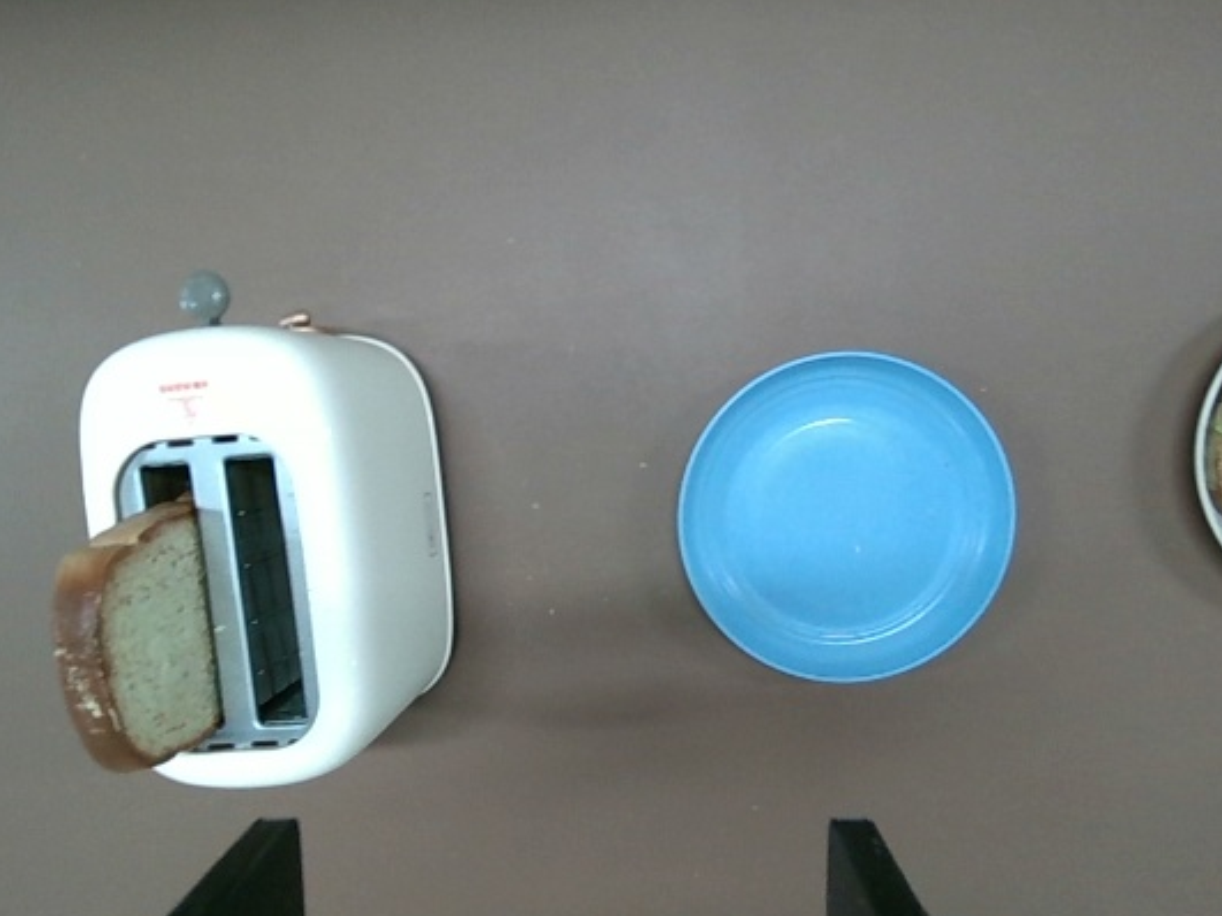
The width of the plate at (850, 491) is 20 centimeters.
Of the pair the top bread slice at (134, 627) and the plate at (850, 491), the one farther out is the plate.
